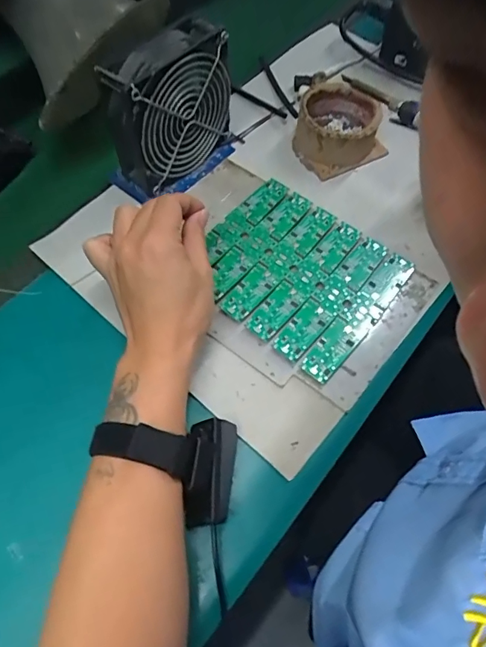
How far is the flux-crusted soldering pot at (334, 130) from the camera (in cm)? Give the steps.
Endpoints: (325, 80), (325, 181)
Physical size ≈ 10.9 cm
Size in pixels = 181 − 80 = 101 px
Focal length ≈ 460 px
Distance = focal length × physical size ÷ size in pixels = 460 × 10.9 ÷ 101 = 49.6 cm
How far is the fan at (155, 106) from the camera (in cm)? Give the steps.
Endpoints: (161, 31), (160, 193)
Physical size ≈ 15.9 cm
Size in pixels = √((161 − 160)² + (193 − 31)²) = 162 px
Distance = focal length × physical size ÷ size in pixels = 460 × 15.9 ÷ 162 = 45.1 cm
